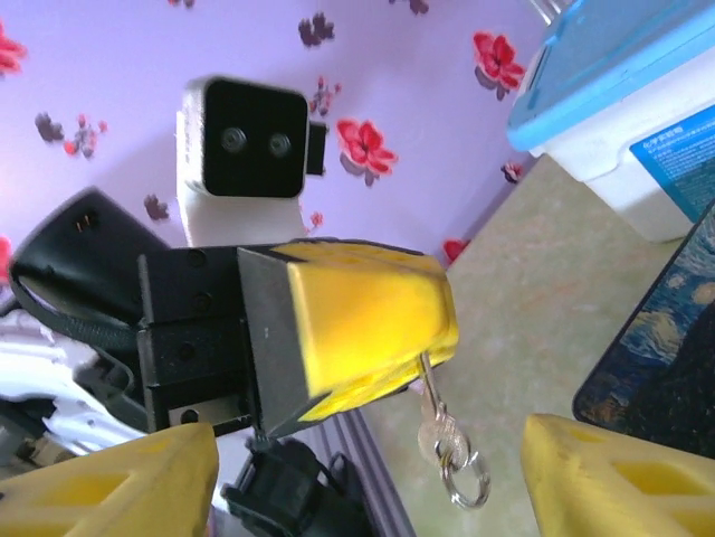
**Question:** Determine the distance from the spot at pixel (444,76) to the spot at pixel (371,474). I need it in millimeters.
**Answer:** 623

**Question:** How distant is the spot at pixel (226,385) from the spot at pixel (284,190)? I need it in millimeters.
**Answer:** 76

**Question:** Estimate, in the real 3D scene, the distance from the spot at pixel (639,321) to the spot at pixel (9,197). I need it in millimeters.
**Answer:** 779

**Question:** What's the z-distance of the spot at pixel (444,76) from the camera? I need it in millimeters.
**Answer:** 732

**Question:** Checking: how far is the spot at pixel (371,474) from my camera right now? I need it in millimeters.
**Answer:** 514

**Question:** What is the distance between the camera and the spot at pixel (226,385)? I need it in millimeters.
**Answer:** 153

